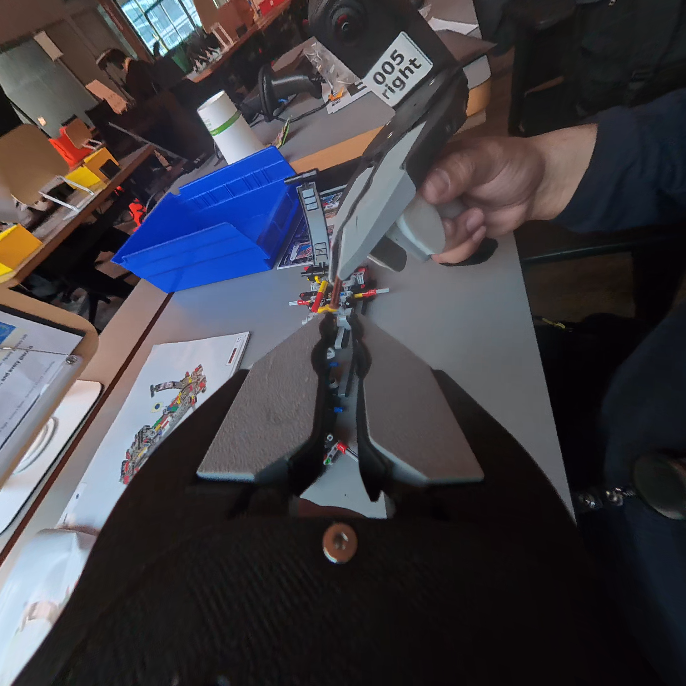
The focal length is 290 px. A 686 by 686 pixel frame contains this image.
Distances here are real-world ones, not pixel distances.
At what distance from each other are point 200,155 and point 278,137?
274 mm

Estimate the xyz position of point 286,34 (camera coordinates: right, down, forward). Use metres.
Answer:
(-0.720, -3.895, 3.638)

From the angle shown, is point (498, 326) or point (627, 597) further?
point (498, 326)

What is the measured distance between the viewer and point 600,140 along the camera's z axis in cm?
21.0

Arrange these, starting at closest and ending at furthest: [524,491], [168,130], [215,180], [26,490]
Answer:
[524,491]
[26,490]
[215,180]
[168,130]

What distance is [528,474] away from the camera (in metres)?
0.07

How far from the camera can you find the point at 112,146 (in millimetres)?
3238

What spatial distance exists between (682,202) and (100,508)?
2.036ft

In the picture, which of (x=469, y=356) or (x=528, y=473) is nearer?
(x=528, y=473)

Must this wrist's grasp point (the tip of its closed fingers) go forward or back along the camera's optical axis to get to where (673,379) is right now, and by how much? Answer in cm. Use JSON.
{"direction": "forward", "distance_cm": 2.4}

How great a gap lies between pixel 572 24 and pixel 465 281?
775 millimetres

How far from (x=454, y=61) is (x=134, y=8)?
820.9 cm

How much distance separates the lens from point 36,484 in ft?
1.31

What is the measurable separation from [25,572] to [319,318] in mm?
435

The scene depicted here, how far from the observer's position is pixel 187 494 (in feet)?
0.20

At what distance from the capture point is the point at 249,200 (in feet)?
1.90

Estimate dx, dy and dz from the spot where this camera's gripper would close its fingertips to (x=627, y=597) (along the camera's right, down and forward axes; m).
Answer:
(0.168, 0.165, 0.017)

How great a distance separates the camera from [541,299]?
39.63 inches

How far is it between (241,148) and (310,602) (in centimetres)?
69.7

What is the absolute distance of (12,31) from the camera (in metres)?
4.73

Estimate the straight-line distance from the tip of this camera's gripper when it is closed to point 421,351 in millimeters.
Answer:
149

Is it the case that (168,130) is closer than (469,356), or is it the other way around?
(469,356)

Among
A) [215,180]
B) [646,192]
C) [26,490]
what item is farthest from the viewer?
[215,180]

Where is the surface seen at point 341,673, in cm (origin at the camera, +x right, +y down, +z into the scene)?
(0.0, 4.3, 3.8)

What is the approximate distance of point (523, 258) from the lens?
0.32 meters

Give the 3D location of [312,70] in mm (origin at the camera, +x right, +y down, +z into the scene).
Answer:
(-68, -598, 631)

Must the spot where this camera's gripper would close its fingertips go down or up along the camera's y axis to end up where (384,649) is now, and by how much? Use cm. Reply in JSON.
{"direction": "down", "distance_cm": 5.7}
